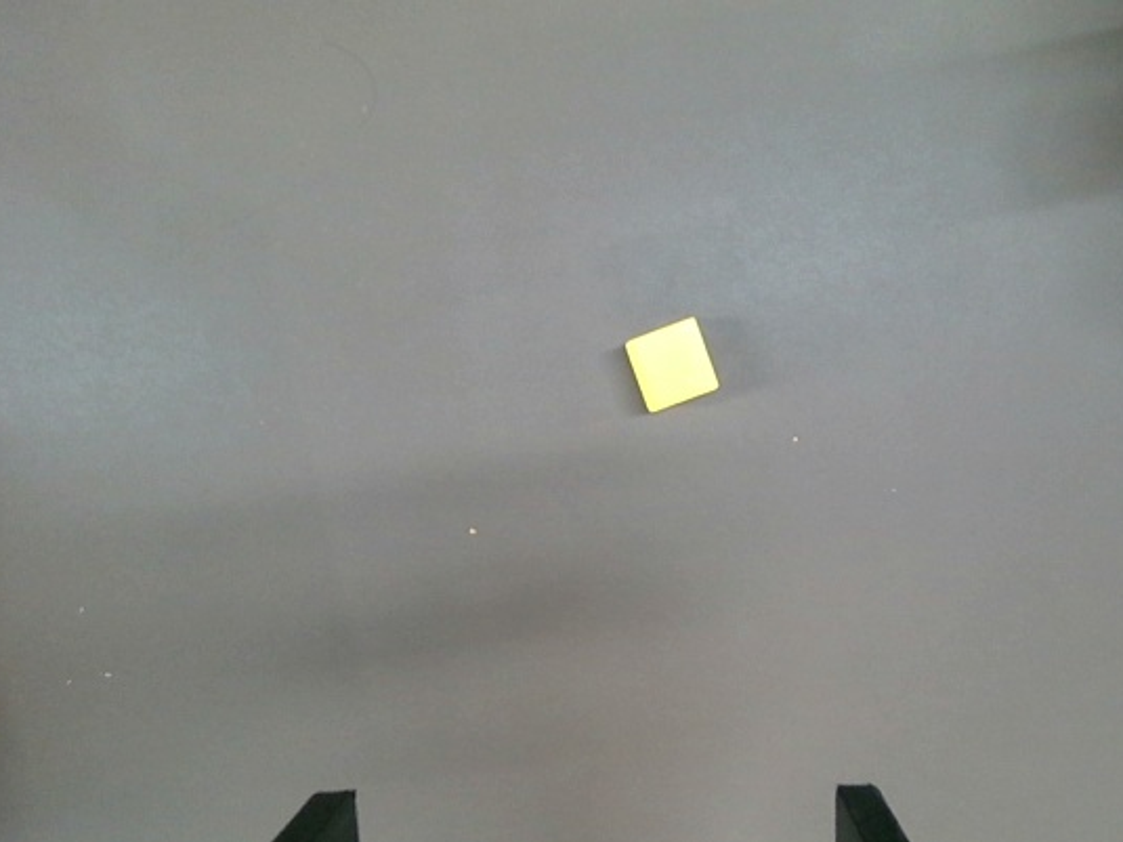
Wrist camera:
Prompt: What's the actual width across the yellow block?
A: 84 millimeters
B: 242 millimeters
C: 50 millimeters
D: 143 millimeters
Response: C

